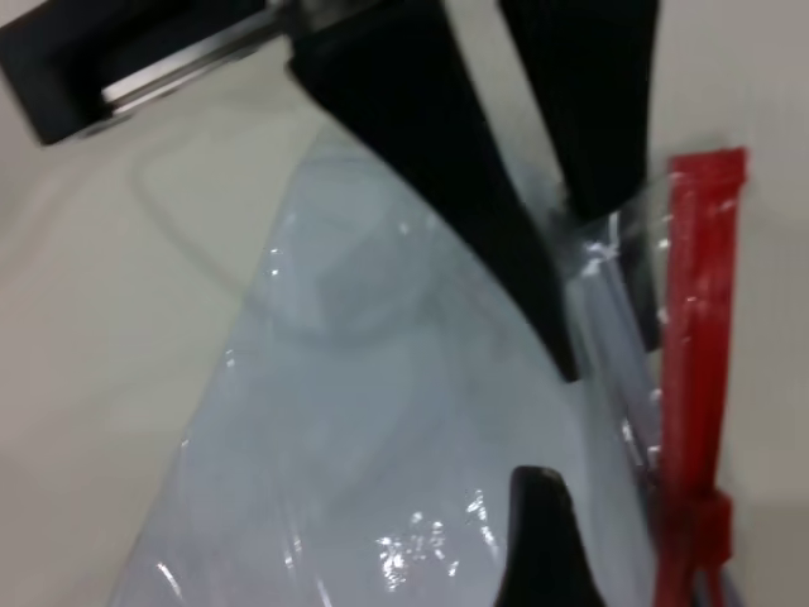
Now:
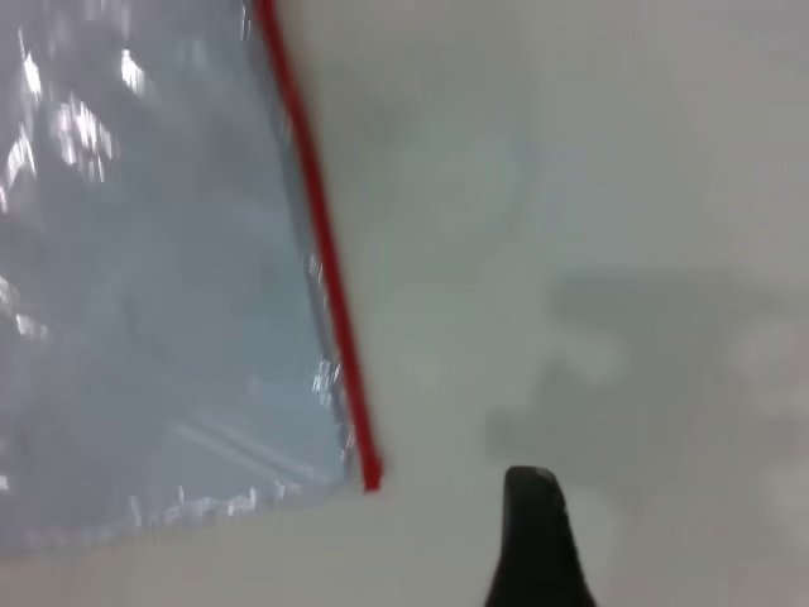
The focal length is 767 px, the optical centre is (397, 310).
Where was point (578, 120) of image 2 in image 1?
out of view
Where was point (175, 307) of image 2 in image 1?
out of view
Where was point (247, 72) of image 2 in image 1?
out of view
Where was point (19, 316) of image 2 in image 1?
out of view
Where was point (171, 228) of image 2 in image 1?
[626, 577]
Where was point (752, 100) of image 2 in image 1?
out of view
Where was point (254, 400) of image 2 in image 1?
out of view
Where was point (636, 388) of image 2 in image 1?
out of view
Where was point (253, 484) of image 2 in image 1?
out of view
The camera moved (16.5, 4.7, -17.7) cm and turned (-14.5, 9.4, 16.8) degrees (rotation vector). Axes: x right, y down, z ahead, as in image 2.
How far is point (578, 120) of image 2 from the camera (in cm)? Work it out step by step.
In image 1: out of view, so can't triangulate
Depth ≈ 40.0 cm
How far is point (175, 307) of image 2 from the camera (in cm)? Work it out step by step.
In image 1: out of view, so can't triangulate
Depth ≈ 42.7 cm
